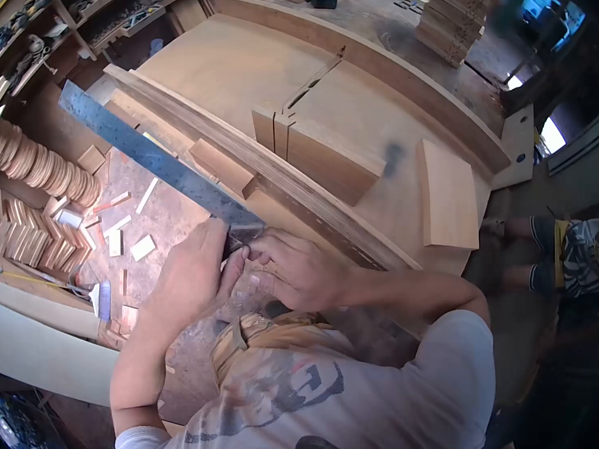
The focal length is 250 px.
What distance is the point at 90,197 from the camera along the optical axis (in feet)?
4.293

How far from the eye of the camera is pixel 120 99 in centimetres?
57.2

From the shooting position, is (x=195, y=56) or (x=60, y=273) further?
(x=60, y=273)

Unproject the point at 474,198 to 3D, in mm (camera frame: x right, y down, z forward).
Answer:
(489, -67, 561)

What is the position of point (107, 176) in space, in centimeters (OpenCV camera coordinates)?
(-137.6, -34.5, 138.0)

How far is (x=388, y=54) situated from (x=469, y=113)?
0.290 meters

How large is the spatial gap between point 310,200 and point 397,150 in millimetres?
336

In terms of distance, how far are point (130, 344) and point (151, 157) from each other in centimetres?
22.6

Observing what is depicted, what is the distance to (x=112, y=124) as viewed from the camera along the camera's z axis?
0.155 metres

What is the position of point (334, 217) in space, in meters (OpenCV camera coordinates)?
(0.062, -0.012, 0.435)

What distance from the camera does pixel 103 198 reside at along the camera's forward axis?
1.384m

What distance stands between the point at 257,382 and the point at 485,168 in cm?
82.5

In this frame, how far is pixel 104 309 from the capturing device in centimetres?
120.1

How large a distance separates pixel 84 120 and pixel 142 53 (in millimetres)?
2150

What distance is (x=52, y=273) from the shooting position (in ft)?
3.346

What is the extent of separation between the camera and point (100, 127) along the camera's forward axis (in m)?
0.153

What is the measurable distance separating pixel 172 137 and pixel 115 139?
45.3 cm

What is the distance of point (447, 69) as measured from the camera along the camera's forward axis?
0.879 meters

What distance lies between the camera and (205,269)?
0.741 feet
